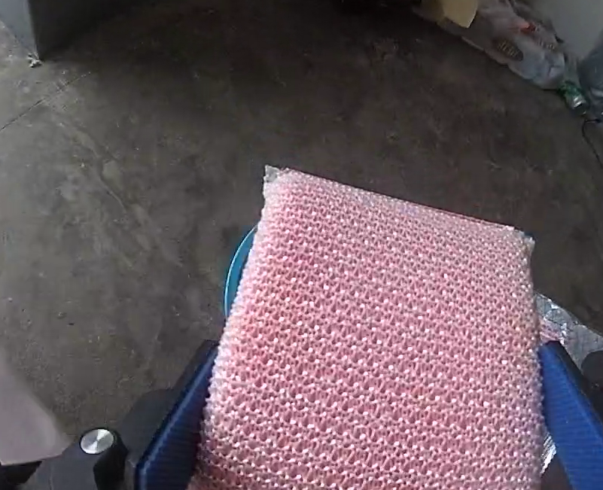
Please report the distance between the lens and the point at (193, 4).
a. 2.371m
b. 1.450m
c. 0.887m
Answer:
c
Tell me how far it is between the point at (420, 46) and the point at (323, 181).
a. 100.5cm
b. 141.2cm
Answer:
a
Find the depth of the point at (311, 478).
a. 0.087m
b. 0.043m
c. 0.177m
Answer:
a
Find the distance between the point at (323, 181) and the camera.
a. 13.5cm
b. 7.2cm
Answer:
a
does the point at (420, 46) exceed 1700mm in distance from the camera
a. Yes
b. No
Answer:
b
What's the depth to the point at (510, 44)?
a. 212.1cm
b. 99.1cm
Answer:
b
